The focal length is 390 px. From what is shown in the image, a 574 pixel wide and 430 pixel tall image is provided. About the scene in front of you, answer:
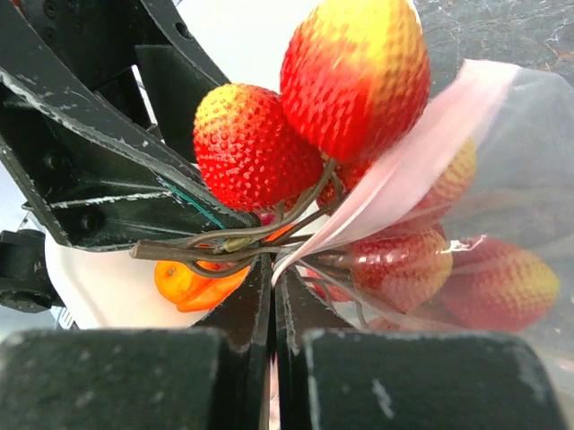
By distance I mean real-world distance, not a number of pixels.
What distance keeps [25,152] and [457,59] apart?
37.7 cm

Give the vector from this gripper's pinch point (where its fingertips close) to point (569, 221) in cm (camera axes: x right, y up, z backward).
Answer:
(21.4, 1.2, -13.9)

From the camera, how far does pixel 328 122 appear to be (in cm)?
10.0

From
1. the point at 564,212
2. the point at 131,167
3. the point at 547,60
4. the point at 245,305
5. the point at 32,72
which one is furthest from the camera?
the point at 547,60

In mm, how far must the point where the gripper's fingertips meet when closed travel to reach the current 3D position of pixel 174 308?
281

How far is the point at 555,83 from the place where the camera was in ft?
1.052

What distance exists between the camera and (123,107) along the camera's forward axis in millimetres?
175

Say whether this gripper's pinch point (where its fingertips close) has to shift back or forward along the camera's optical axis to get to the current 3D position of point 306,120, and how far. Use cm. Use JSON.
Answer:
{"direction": "back", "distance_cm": 4.6}

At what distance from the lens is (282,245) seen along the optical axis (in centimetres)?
14.3

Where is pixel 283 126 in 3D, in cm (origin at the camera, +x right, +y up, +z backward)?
(-0.1, 2.5, -11.2)

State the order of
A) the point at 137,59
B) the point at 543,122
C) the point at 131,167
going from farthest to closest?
the point at 543,122 > the point at 137,59 > the point at 131,167

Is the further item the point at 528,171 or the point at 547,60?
the point at 547,60

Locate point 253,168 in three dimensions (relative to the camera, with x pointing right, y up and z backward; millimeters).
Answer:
(-10, 13, -112)

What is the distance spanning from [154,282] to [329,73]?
366 mm

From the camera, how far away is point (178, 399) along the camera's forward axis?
1.20 inches

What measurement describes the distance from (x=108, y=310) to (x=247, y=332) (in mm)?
316

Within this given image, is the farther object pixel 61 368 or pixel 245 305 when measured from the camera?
pixel 245 305

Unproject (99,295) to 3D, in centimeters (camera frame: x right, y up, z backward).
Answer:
(-17.5, -7.5, -35.4)

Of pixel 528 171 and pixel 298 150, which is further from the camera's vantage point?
pixel 528 171

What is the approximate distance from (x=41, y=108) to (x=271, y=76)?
1.194 feet

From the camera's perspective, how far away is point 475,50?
14.58 inches

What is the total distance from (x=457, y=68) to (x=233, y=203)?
339 millimetres

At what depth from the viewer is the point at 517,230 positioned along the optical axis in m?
0.297

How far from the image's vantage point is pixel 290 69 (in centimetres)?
10.3

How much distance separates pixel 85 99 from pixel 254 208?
65 millimetres

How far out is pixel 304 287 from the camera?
0.352 ft

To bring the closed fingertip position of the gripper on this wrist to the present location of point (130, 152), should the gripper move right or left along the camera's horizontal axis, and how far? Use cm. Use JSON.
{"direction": "left", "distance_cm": 4.6}
